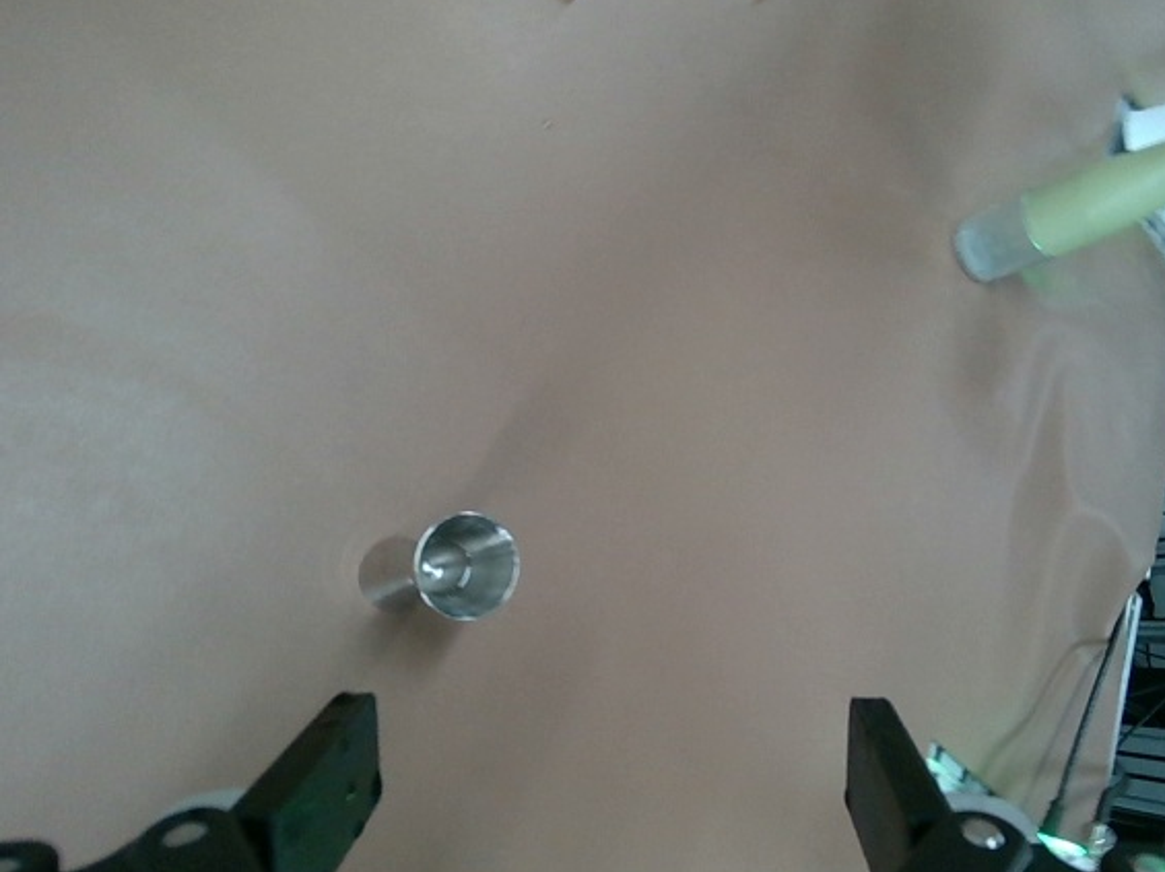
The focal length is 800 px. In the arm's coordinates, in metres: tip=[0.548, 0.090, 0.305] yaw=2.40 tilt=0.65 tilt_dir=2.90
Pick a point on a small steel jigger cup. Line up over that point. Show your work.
Small steel jigger cup: pixel (458, 565)
Where the gripper would land: (323, 633)
Error right in the picture ≈ 0.042 m
Error up in the picture ≈ 0.033 m
Picture right, in the arm's axes = (cos(yaw), sin(yaw)) = (cos(2.40), sin(2.40)) = (-0.737, 0.675)
Picture up, in the arm's axes = (-sin(yaw), cos(yaw)) = (-0.675, -0.737)
Move = error right × picture right + error up × picture up = 0.042 × (-0.737, 0.675) + 0.033 × (-0.675, -0.737) = (-0.053, 0.004) m
Target = tip + move = (0.548, 0.090) + (-0.053, 0.004) = (0.495, 0.094) m
Distance to move = √((-0.053)² + 0.004²) = 0.053 m
Lined up already (within 0.02 m)? 0.053 ≥ 0.02, so no
